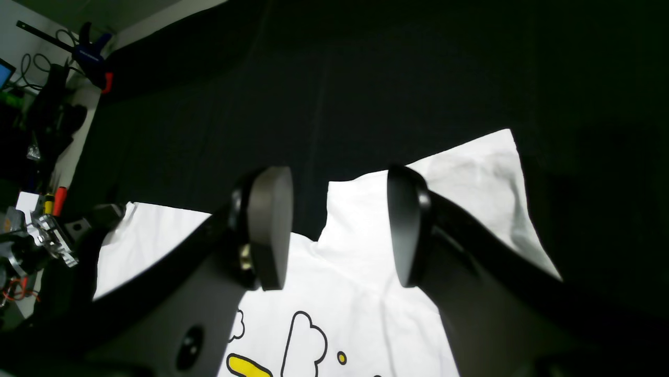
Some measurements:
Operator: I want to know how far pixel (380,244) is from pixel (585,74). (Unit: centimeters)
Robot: 21.6 centimeters
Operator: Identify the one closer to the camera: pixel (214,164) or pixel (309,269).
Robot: pixel (309,269)
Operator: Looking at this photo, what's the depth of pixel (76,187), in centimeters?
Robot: 66.4 centimeters
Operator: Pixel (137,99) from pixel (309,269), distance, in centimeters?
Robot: 57.9 centimeters
